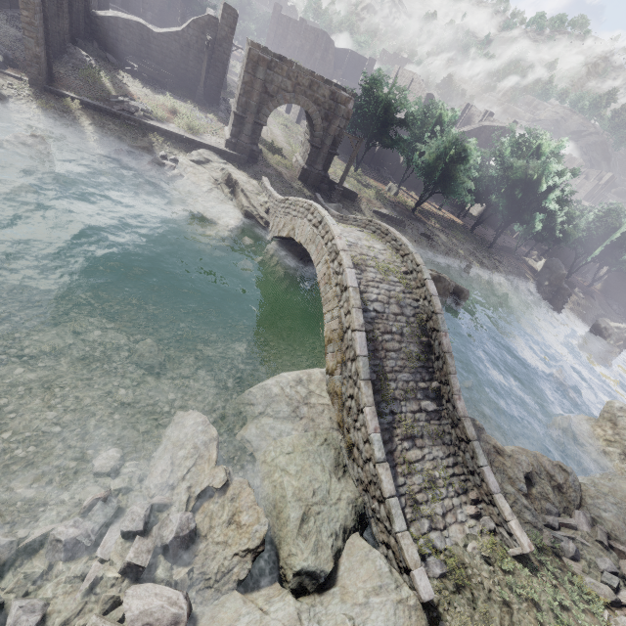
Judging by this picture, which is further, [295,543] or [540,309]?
[540,309]

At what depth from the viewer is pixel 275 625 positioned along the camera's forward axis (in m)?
5.39

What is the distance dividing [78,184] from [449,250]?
30.2m

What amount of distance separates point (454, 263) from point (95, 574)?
32349 mm

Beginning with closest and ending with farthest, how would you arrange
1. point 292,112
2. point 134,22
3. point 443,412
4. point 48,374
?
point 48,374, point 443,412, point 134,22, point 292,112

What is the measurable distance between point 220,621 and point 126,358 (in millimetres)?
7109

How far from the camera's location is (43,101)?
53.5 feet

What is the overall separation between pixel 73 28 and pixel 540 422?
3818 centimetres

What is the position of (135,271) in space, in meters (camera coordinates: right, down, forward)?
(-7.28, -1.71, 12.84)

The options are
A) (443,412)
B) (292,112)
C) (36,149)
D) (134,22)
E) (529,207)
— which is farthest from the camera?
(292,112)

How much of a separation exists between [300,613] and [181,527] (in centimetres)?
268

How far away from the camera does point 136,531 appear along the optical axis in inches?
233

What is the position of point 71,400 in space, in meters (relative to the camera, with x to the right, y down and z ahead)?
(-6.16, 2.24, 7.99)

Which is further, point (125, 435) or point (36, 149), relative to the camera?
point (36, 149)

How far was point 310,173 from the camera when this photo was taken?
23703 mm

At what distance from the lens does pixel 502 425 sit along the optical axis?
1595 centimetres

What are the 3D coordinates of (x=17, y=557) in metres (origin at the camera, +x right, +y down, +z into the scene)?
(-5.05, 4.17, 5.34)

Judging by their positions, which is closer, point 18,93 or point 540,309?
point 18,93

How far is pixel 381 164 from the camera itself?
43.8 metres

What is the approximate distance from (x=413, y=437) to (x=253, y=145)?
21.1 m

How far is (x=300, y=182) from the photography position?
23.7 meters

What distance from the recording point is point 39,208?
12836mm

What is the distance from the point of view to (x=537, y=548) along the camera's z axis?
919 cm
